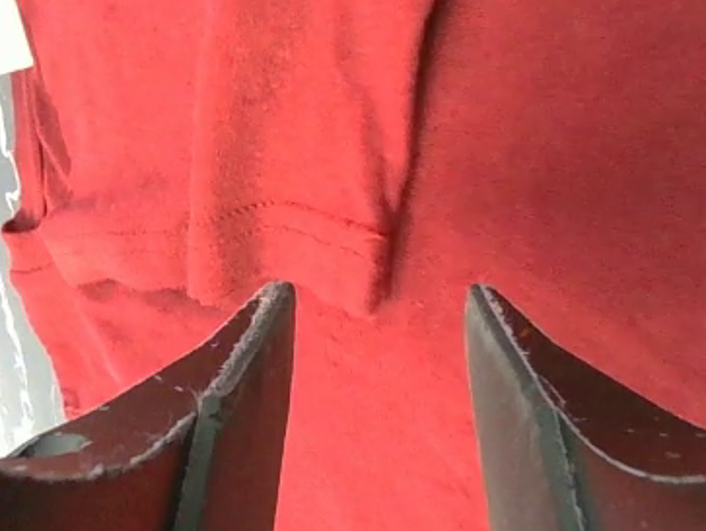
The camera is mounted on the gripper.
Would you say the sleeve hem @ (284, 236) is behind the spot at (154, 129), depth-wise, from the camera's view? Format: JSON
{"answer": false}
